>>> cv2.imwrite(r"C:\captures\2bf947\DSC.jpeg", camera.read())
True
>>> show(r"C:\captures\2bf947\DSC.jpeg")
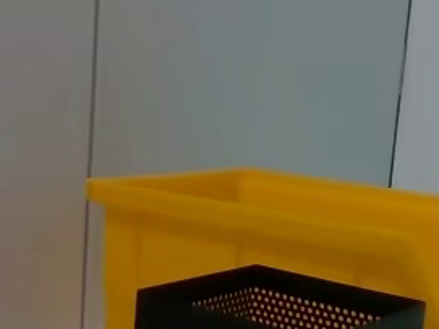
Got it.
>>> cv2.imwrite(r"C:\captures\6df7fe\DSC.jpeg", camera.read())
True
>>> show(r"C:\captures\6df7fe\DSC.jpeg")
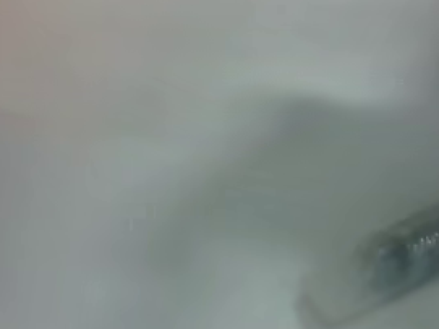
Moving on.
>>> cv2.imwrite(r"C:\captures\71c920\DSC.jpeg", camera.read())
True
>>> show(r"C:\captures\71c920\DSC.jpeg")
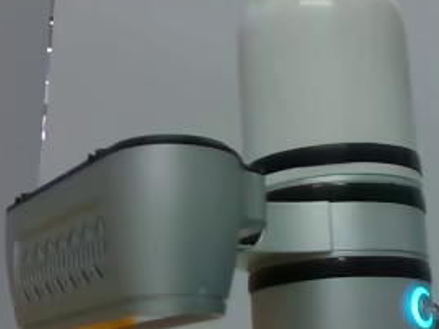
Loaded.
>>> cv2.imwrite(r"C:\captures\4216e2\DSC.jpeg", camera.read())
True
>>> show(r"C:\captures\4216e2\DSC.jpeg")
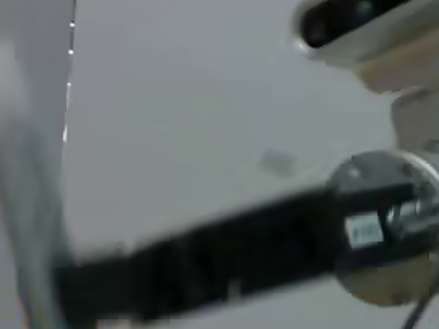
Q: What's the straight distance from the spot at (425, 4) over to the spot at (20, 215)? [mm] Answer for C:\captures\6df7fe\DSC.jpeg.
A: 125
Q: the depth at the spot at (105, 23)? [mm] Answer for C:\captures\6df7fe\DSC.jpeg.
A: 272
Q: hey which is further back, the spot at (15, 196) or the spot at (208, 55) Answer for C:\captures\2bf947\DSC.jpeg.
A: spot at (208, 55)
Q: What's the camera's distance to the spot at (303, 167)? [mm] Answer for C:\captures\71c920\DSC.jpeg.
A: 337
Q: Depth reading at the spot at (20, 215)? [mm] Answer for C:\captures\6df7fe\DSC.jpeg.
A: 243
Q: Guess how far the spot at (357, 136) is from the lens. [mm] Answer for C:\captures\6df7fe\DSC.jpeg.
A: 256
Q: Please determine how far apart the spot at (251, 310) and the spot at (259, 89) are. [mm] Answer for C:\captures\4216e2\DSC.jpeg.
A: 202
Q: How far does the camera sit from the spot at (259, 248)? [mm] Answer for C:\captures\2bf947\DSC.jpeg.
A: 455
